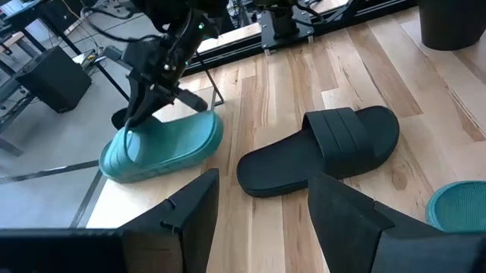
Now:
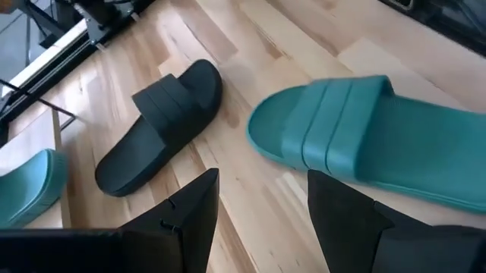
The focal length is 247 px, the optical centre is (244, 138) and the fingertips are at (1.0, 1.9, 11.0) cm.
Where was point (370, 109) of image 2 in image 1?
out of view
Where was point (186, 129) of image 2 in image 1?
[349, 166]
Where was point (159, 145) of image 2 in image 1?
[314, 169]
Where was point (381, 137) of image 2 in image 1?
out of view
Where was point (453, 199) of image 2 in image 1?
out of view
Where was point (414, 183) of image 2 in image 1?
out of view
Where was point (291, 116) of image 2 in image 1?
out of view
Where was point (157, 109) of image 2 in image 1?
[331, 135]
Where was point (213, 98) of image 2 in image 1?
[388, 150]
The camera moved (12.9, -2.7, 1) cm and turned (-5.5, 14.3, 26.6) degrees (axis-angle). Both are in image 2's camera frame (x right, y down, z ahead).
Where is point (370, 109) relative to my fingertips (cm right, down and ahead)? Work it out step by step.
Same point in image 1: out of view, so can't triangulate
Depth: about 21.6 cm
Right of the camera = (x - centre x) * depth / focal length = (370 - 244) * 21.6 / 247 = 11.0 cm
Down from the camera = (y - centre y) * depth / focal length = (109 - 138) * 21.6 / 247 = -2.5 cm
Offset = (right, down, depth) - fingertips = (11.0, -2.5, 21.6) - (1.0, 1.9, 11.0) = (10.0, -4.4, 10.6) cm
Between the fingers? no
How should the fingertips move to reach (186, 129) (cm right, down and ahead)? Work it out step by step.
Same point in image 1: (349, 166)
Lens distortion: small
Without the rotation = (349, 166) rotated by (5.5, -14.3, -26.6) degrees = (280, 109)
Shift in x = 280 - 186 = 94 px
Pixels from centre = 280 - 244 = 36 px
Depth = (focal length * move right - pixels from centre * move ahead) / shift = (247 * 12.9 - 36 * 1) / 94 = (3186.3 - 36) / 94 = 3150.3 / 94 = 33.5 cm
Right of the camera = (x - centre x) * depth / focal length = (186 - 244) * 33.5 / 247 = -7.9 cm
Down from the camera = (y - centre y) * depth / focal length = (129 - 138) * 33.5 / 247 = -1.2 cm
Offset = (right, down, depth) - fingertips = (-7.9, -1.2, 33.5) - (1.0, 1.9, 11.0) = (-8.9, -3.1, 22.5) cm
Between the fingers? no
